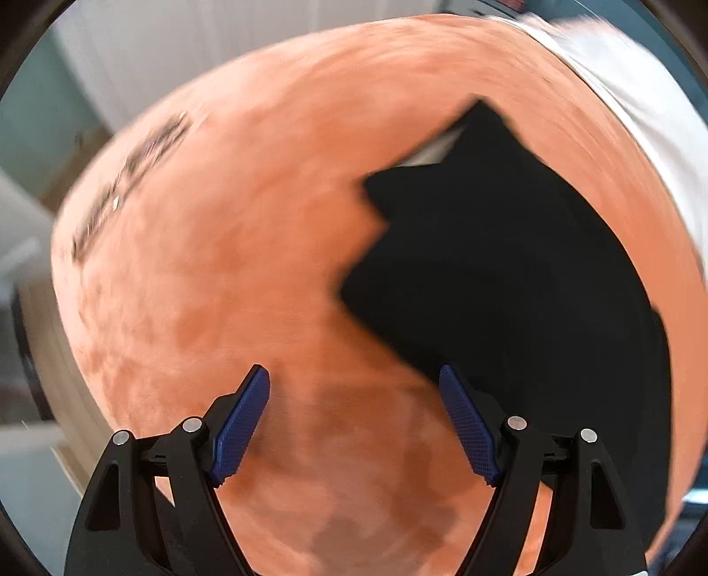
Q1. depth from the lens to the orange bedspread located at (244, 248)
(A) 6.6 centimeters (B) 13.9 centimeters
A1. B

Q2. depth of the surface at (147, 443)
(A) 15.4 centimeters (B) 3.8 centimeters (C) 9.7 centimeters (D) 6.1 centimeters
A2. D

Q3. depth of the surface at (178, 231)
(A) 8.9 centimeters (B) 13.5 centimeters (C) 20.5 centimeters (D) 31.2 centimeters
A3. B

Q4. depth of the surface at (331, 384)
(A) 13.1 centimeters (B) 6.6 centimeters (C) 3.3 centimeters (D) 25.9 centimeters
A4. A

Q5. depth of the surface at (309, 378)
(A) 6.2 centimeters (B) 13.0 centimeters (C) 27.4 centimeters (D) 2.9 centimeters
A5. B

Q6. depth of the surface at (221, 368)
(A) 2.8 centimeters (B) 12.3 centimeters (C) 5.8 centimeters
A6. B

